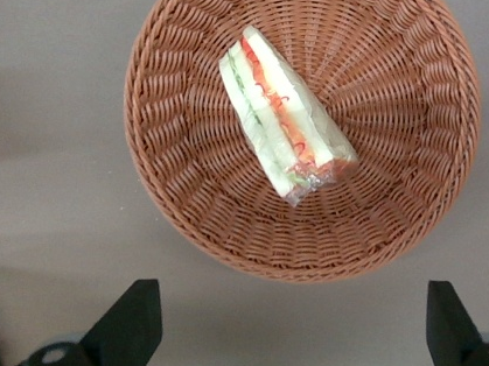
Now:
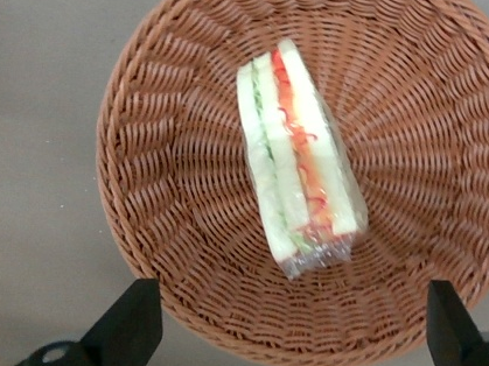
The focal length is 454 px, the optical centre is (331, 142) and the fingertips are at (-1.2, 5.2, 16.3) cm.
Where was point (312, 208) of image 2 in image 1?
[297, 151]
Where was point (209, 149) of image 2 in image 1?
[218, 131]
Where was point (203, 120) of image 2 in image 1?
[206, 110]
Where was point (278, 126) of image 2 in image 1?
[259, 98]
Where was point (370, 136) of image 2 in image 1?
[339, 84]
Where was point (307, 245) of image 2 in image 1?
[300, 179]
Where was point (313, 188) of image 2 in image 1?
[294, 136]
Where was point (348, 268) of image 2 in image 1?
[355, 193]
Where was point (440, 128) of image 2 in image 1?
[395, 60]
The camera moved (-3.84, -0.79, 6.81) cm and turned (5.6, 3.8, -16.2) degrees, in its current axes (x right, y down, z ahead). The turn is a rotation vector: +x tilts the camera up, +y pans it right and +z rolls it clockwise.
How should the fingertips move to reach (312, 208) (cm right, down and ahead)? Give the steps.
In image 1: (297, 151)
Lens distortion: small
Corrected for the turn = (297, 151) rotated by (-5.6, -3.8, 16.2) degrees = (259, 181)
Disparity in x = 259 - 312 = -53 px
Pixels from centre = 259 - 331 = -72 px
Depth = (focal length * move right - pixels from centre * move ahead) / disparity = (454 * (-3.84) - (-72) * 6.81) / (-53) = (-1743.36 - (-490.32)) / (-53) = -1253.04 / (-53) = 23.6 cm
Right of the camera = (x - centre x) * depth / focal length = (312 - 331) * 23.6 / 454 = -1.0 cm
Down from the camera = (y - centre y) * depth / focal length = (208 - 142) * 23.6 / 454 = 3.4 cm
Offset = (right, down, depth) - fingertips = (-1.0, 3.4, 23.6) - (-1.2, 5.2, 16.3) = (0.2, -1.8, 7.3) cm
If I closed now, would that point be between the fingertips? no
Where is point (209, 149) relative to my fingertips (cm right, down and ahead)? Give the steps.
In image 1: (218, 131)
Lens distortion: small
Corrected for the turn = (218, 131) rotated by (-5.6, -3.8, 16.2) degrees = (187, 139)
Disparity in x = 187 - 209 = -22 px
Pixels from centre = 187 - 331 = -144 px
Depth = (focal length * move right - pixels from centre * move ahead) / disparity = (454 * (-3.84) - (-144) * 6.81) / (-22) = (-1743.36 - (-980.64)) / (-22) = -762.72 / (-22) = 34.7 cm
Right of the camera = (x - centre x) * depth / focal length = (209 - 331) * 34.7 / 454 = -9.3 cm
Down from the camera = (y - centre y) * depth / focal length = (149 - 142) * 34.7 / 454 = 0.5 cm
Offset = (right, down, depth) - fingertips = (-9.3, 0.5, 34.7) - (-1.2, 5.2, 16.3) = (-8.1, -4.7, 18.4) cm
If I closed now, would that point be between the fingertips? no
